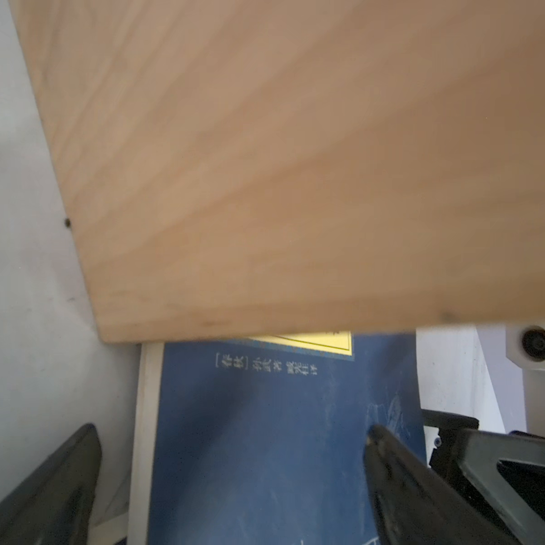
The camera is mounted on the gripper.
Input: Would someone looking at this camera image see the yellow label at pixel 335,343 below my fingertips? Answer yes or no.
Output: no
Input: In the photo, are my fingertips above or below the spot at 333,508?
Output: above
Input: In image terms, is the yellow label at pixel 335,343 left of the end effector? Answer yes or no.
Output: no
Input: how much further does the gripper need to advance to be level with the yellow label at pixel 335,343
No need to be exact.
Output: 2 inches
